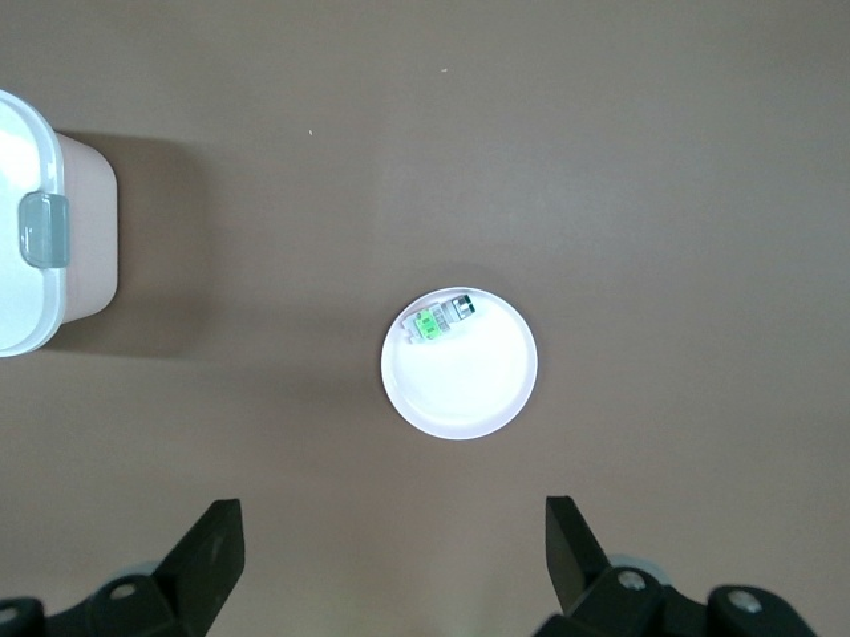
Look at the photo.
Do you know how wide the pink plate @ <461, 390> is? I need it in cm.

18.6cm.

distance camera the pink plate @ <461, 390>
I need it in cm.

62.8cm.

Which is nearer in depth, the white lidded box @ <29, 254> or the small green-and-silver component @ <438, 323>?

The white lidded box.

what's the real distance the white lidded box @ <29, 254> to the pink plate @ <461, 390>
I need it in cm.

45.5cm.

